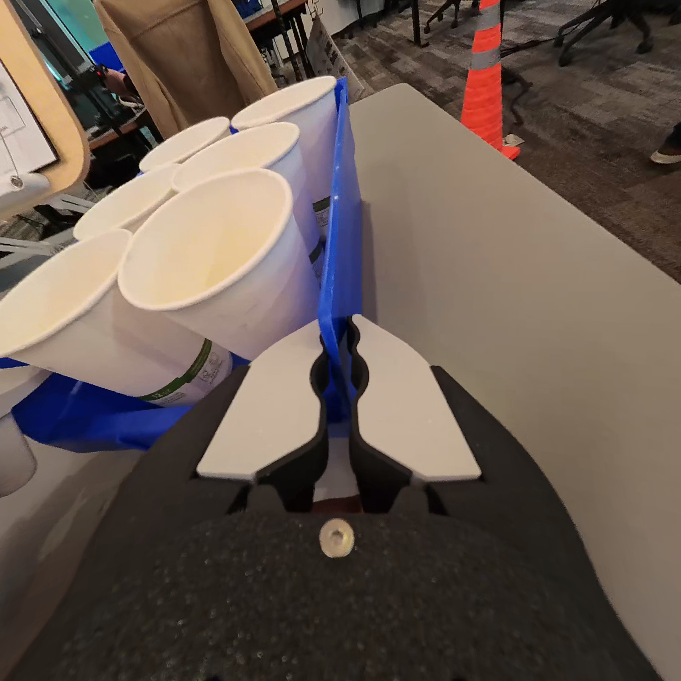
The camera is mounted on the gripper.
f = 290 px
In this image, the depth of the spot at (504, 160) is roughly 0.28 metres.
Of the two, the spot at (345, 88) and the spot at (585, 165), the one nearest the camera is the spot at (345, 88).
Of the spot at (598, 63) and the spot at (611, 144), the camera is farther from the spot at (598, 63).
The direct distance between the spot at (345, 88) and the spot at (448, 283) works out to 0.17 metres.
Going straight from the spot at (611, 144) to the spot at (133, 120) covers 2.63 metres.
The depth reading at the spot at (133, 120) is 1.79 metres.
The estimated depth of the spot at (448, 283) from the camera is 0.22 metres.
